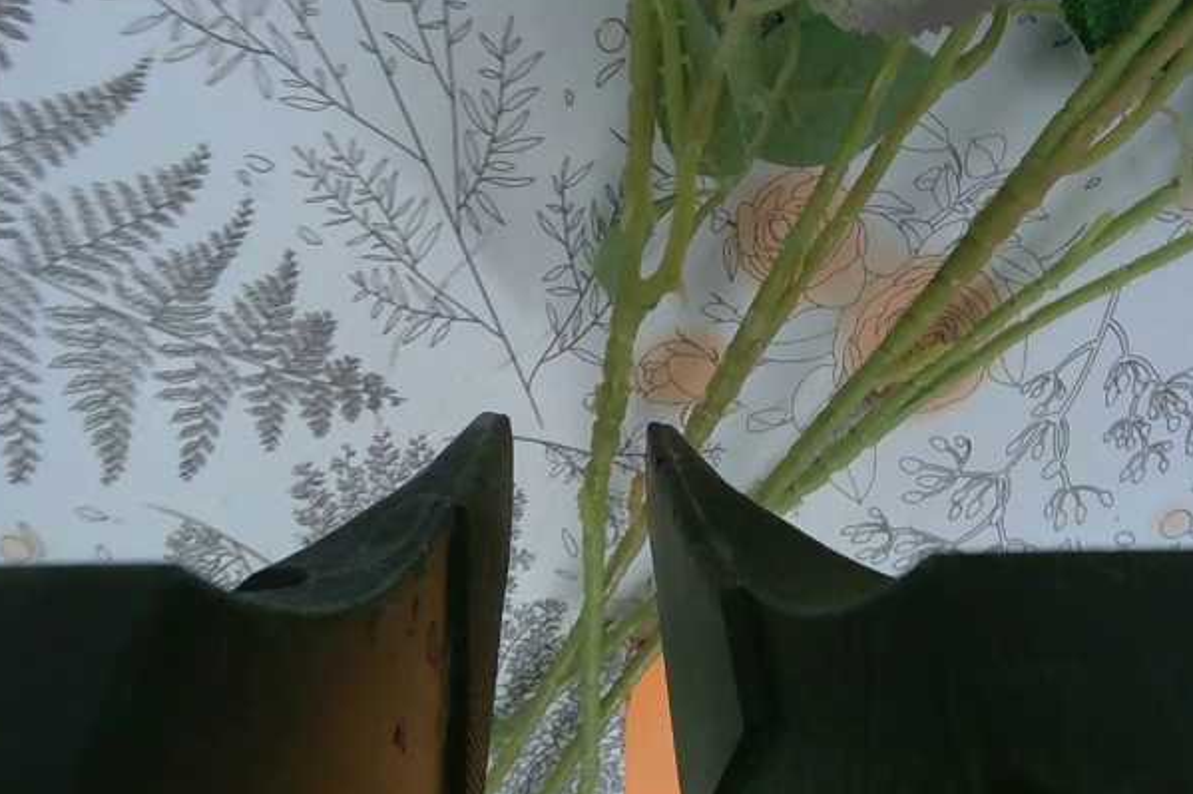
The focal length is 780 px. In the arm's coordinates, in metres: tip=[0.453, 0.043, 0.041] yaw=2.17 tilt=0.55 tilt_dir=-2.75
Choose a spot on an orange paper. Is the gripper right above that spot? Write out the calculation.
Orange paper: at (650, 747)
Spot straight below the gripper: (562, 377)
Gap right in the image ≈ 0.024 m
Gap up in the image ≈ -0.118 m
Image right, in the arm's axes = (cos(yaw), sin(yaw)) = (cos(2.17), sin(2.17)) = (-0.564, 0.826)
Image up, in the arm's axes = (-sin(yaw), cos(yaw)) = (-0.826, -0.564)
Move = gap right · image right + gap up · image up = 0.024 · (-0.564, 0.826) + (-0.118) · (-0.826, -0.564) = (0.084, 0.086) m
Goal = tip + move = (0.453, 0.043) + (0.084, 0.086) = (0.537, 0.129) m
Distance to move = √(0.084² + 0.086²) = 0.120 m
Lined up (within 0.02 m)? 0.120 ≥ 0.02, so no
